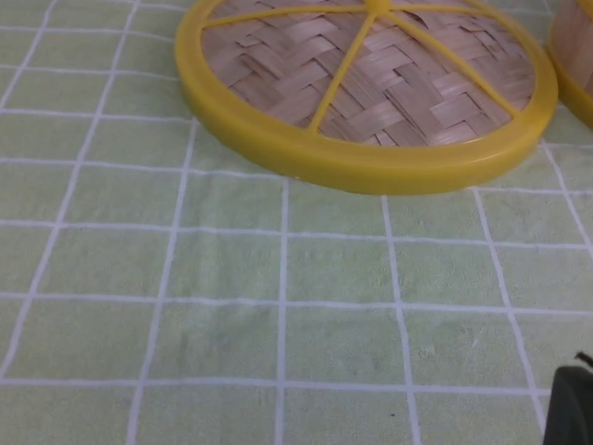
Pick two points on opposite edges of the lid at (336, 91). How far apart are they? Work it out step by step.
True size ≈ 20.0 cm
Endpoints: (185, 91), (556, 91)
Apparent size = 556 − 185 = 371 px
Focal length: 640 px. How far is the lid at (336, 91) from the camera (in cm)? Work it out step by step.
Depth = focal length × true size / apparent size = 640 × 20.0 / 371 = 34.5 cm
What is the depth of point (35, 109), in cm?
31.7
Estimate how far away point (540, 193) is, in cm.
31.9
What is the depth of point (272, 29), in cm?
34.0
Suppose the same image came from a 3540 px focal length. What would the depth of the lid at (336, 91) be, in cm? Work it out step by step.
Depth = focal length × true size / apparent size = 3540 × 20.0 / 371 = 190.8 cm
